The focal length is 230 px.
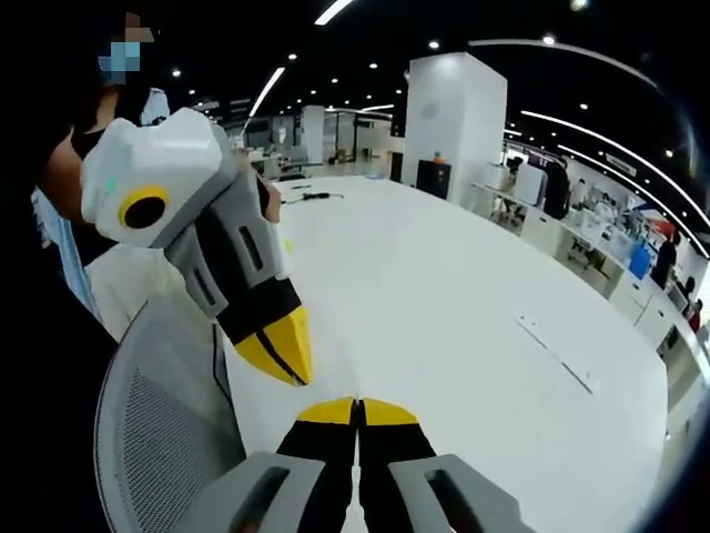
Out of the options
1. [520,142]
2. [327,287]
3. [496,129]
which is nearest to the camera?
[327,287]

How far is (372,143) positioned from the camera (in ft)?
20.82

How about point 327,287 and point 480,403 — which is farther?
point 327,287

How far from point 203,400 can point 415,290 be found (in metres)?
0.48

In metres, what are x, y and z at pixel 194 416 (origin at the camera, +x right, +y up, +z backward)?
(-0.216, -0.176, -0.231)

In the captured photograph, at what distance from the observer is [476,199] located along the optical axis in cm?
283.8

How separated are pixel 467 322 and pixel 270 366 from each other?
1.379ft

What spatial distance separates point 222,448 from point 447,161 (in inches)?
128.77

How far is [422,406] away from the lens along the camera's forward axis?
1.001 feet

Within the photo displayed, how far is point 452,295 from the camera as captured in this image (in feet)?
1.73

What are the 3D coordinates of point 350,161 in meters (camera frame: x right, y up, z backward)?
(-0.140, 3.683, -6.311)

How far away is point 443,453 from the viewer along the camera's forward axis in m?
0.24

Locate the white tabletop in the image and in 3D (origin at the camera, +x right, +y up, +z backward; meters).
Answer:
[466, 333], at (0.221, -0.093, -0.428)

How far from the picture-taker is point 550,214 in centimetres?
190.2

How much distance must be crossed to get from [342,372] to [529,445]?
334 mm

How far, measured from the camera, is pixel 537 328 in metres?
0.44

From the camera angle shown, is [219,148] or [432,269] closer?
[219,148]

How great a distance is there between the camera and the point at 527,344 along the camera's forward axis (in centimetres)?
39.9
